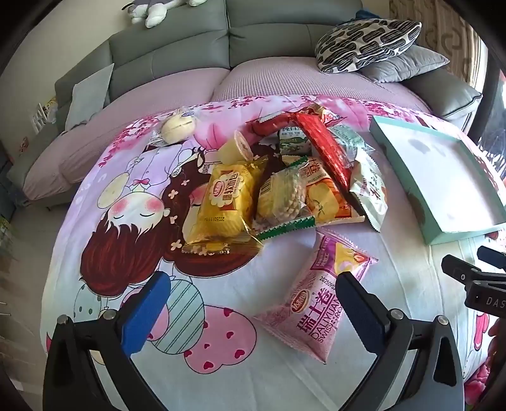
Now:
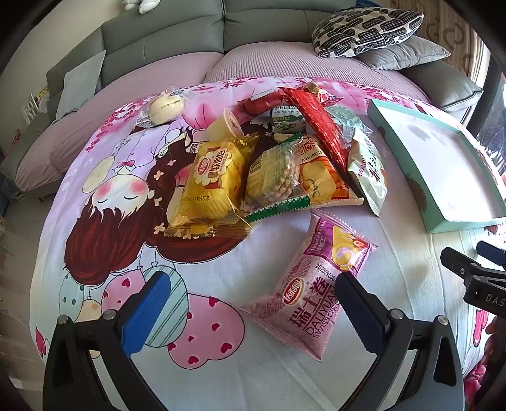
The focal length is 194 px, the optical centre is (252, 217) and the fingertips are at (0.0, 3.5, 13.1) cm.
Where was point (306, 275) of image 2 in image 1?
[311, 287]
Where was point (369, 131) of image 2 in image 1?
[371, 149]
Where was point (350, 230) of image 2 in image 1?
[352, 245]
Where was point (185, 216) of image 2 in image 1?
[200, 234]
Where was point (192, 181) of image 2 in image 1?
[208, 203]
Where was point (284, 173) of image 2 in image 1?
[292, 196]
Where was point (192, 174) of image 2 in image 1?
[207, 196]
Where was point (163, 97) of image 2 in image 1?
[175, 118]
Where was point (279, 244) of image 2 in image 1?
[287, 259]
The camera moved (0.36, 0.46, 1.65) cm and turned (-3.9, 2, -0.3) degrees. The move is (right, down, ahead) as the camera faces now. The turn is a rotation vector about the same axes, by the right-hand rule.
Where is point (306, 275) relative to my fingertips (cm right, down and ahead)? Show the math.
In image 1: (311, 287)
Lens distortion: small
Corrected for the turn = (311, 287) rotated by (3.9, -2, 0.3) degrees = (302, 272)
Parallax in x = 302 - 306 = -4 px, too small to triangulate
Estimated depth ≈ 11.2 cm
Right of the camera ≈ 3.3 cm
Down from the camera ≈ 3.5 cm
From the fingertips = (right, down, depth) - fingertips = (3.3, 3.5, 11.2) - (0.0, 3.5, 13.1) = (3.3, 0.0, -1.9) cm
Would closing now pinch that exact spot? maybe
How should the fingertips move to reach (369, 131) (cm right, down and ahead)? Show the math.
In image 1: (371, 149)
Lens distortion: too large to triangulate
Estimated depth ≈ 20.2 cm
Right of the camera ≈ 15.4 cm
Down from the camera ≈ -11.3 cm
From the fingertips = (right, down, depth) - fingertips = (15.4, -11.3, 20.2) - (0.0, 3.5, 13.1) = (15.4, -14.8, 7.1) cm
Would closing now pinch that exact spot? no
